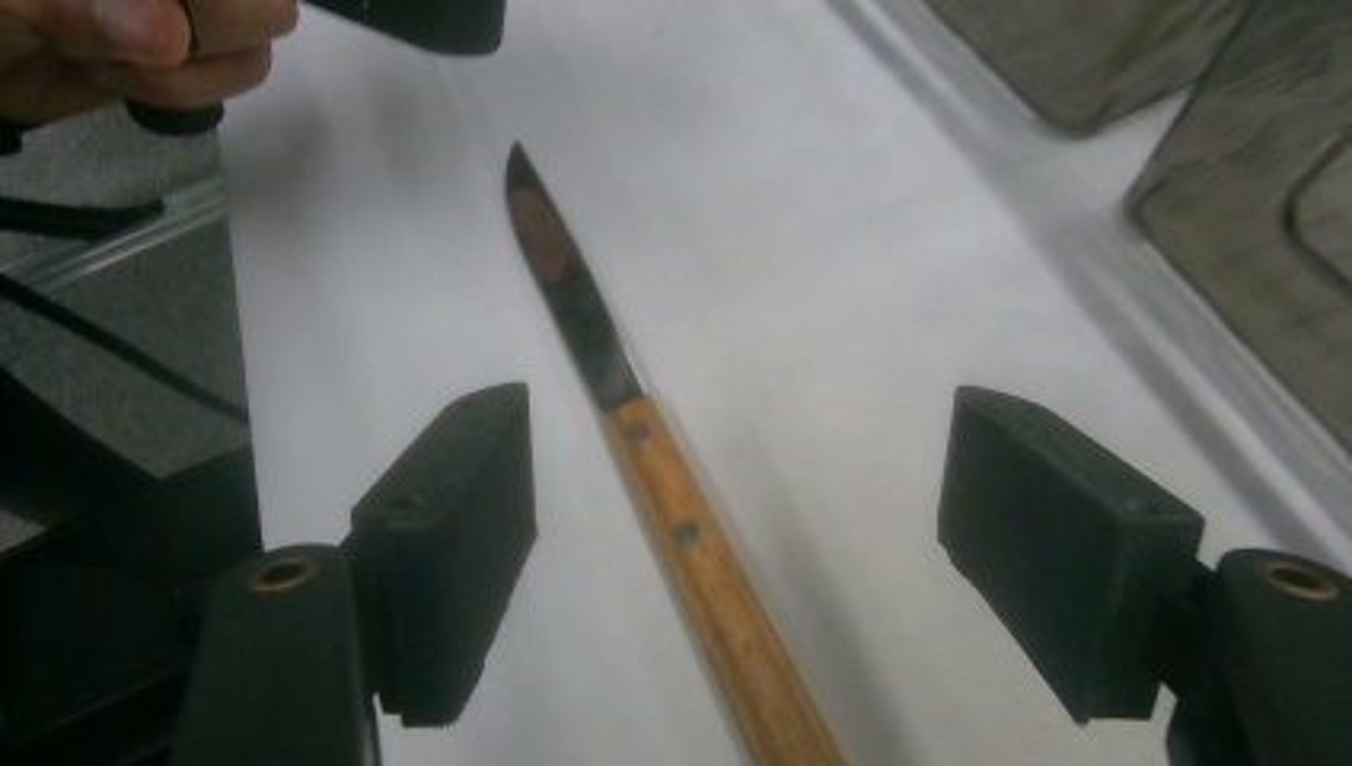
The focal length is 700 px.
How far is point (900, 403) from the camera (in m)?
0.172
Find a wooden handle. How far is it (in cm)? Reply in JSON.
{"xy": [786, 735], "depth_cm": 13.4}
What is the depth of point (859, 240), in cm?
19.4
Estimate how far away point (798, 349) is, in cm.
18.2
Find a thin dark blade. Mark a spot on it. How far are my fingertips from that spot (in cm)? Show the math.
Where the fingertips would meet: at (729, 423), depth ~ 11.2 cm
Thin dark blade: at (546, 244), depth ~ 20.3 cm
Ahead = object depth - fingertip depth = 20.3 - 11.2 = 9.1 cm
Right of the fingertips ~ -4.6 cm
Down from the fingertips ~ -4.7 cm
Distance = sqrt(ahead**2 + right**2 + down**2) = sqrt(9.1**2 + (-4.6)**2 + (-4.7)**2) = 11.2 cm
